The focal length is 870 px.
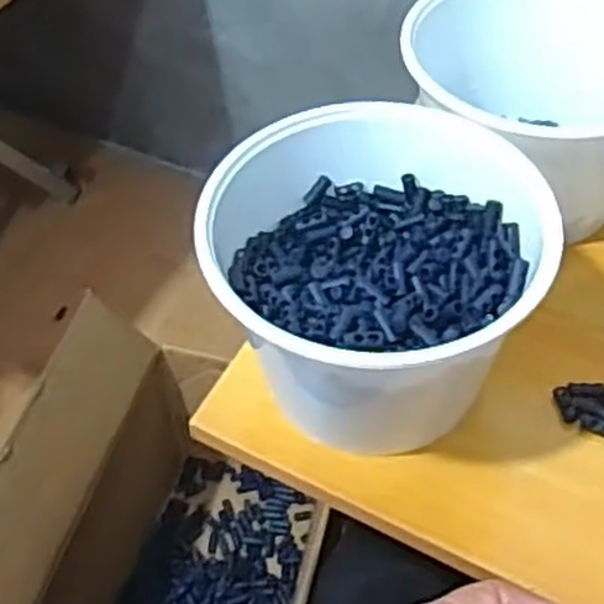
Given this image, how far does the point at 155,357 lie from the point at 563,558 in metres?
0.516

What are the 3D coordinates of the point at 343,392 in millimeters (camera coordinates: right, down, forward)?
(19, 40, 413)

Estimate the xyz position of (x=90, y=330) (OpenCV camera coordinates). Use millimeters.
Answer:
(-190, 22, 793)

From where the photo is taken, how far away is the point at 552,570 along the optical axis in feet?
1.395

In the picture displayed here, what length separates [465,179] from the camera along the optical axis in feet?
1.541

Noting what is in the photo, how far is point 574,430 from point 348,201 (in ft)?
0.554

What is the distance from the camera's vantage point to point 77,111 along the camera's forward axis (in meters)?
1.468

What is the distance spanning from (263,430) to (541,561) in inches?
5.90

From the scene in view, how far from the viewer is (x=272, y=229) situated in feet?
1.578

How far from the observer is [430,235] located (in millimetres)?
469

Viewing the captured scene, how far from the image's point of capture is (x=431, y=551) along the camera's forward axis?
1.435 feet

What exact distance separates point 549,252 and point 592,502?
0.131m

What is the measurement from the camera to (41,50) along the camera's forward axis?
137.9 cm

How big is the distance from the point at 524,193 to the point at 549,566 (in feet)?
0.572

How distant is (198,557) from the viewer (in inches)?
37.44

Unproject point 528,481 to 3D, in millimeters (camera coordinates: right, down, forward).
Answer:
(113, 87, 456)

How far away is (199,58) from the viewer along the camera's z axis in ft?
3.802
